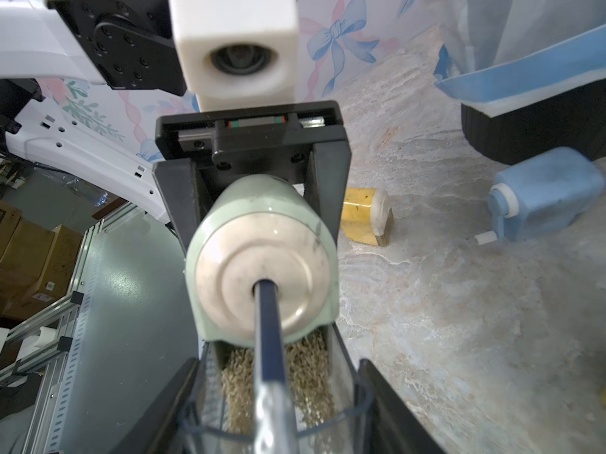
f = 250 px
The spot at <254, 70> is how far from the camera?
78 mm
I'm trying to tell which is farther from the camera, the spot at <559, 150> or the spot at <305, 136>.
The spot at <559, 150>
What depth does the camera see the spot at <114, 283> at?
600 mm
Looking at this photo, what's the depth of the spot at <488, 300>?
306 mm
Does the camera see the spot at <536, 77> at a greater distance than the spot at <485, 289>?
No
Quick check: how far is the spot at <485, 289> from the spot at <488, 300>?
12 mm
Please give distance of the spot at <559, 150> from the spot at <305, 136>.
289 mm
